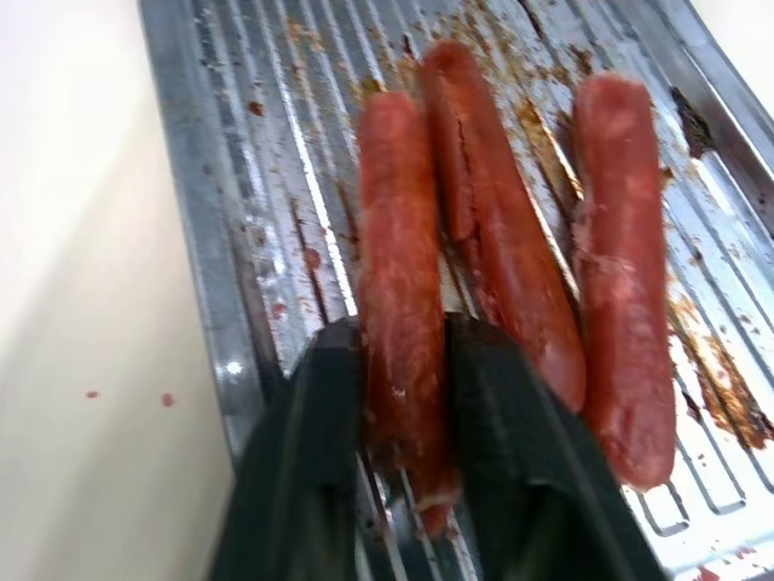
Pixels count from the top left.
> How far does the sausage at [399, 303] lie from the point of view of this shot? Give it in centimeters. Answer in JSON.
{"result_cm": 8.8}
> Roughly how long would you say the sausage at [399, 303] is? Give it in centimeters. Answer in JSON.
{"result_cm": 8.7}
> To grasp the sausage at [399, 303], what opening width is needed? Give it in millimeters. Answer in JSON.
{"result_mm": 16}
